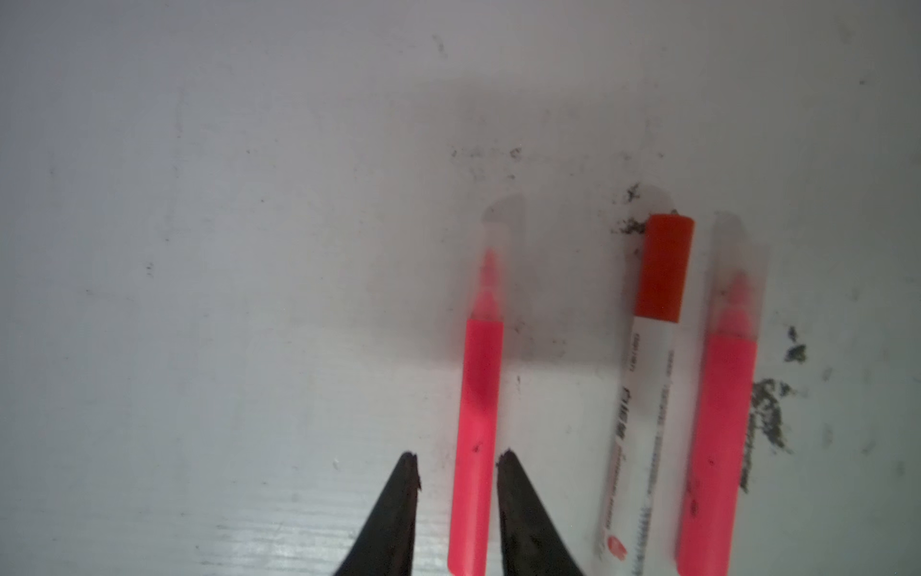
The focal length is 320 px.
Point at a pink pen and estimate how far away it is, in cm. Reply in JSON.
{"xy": [476, 399], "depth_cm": 12.7}
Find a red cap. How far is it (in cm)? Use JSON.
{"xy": [662, 269], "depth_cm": 12.3}
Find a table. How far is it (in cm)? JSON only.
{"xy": [199, 250], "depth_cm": 13.5}
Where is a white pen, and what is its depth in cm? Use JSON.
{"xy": [643, 424], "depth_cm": 12.2}
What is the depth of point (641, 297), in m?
0.127
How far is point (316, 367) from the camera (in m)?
0.136
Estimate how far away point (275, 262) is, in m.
0.135
